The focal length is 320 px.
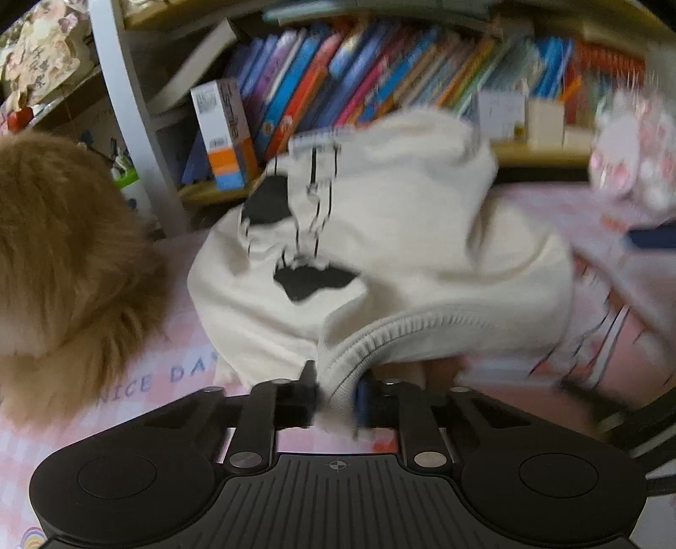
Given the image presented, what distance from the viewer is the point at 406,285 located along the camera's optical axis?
0.671 ft

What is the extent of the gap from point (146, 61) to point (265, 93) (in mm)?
195

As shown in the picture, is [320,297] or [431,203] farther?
[431,203]

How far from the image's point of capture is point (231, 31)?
279mm

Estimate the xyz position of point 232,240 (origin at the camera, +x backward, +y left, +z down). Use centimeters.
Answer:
(-26.7, 9.5, -4.3)

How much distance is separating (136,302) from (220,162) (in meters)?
0.201

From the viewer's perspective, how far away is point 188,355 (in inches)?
8.44

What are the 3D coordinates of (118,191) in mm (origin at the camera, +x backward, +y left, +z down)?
(-255, 226, -101)

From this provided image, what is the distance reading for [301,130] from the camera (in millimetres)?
397

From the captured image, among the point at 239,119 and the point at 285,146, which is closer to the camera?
the point at 239,119

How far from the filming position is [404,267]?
0.737ft

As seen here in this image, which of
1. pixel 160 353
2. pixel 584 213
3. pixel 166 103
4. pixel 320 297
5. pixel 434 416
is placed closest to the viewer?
pixel 434 416

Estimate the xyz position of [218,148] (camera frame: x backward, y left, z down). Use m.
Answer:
(-0.338, 0.148, -0.173)

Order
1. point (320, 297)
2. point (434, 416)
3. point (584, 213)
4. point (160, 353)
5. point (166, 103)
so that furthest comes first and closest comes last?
point (166, 103) → point (584, 213) → point (160, 353) → point (320, 297) → point (434, 416)

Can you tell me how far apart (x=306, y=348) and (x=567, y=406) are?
15.0 cm

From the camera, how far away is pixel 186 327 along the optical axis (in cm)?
23.9

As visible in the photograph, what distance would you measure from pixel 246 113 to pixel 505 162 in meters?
0.362

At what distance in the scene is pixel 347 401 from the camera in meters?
0.112

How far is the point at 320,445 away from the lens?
0.480 feet

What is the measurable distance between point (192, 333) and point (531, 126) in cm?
49.7

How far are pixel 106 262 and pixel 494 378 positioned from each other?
0.299 m

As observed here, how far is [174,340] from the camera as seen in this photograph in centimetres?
22.9

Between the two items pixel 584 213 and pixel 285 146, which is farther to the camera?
pixel 285 146
